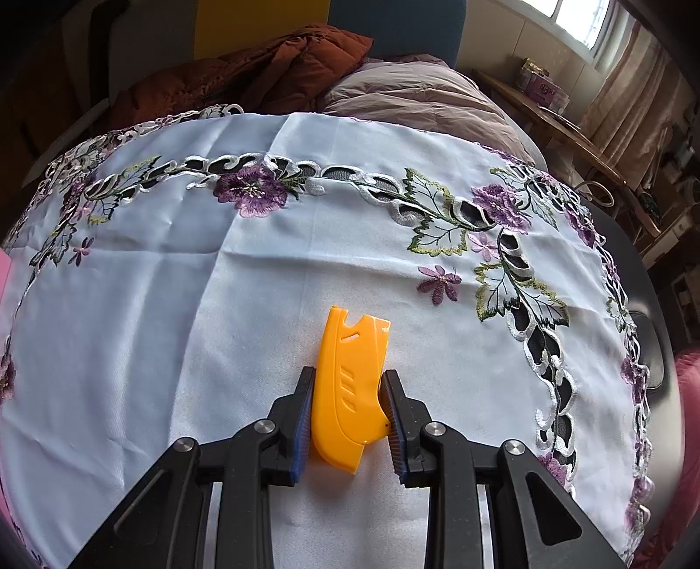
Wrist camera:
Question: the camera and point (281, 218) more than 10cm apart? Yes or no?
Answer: yes

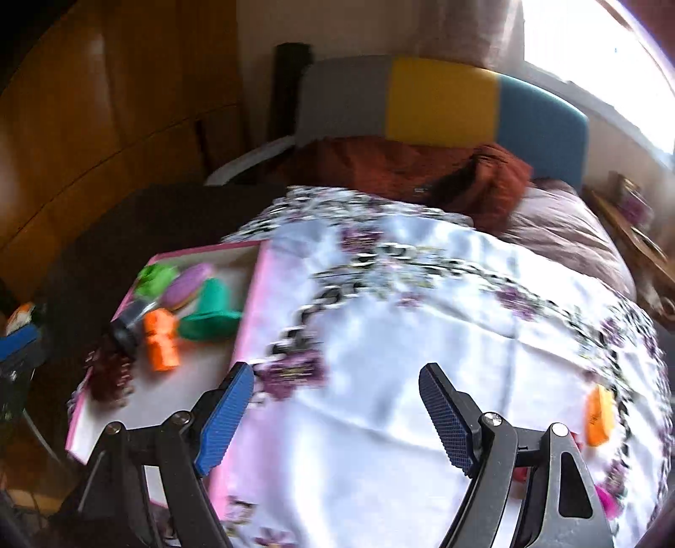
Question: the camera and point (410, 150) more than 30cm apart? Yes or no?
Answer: yes

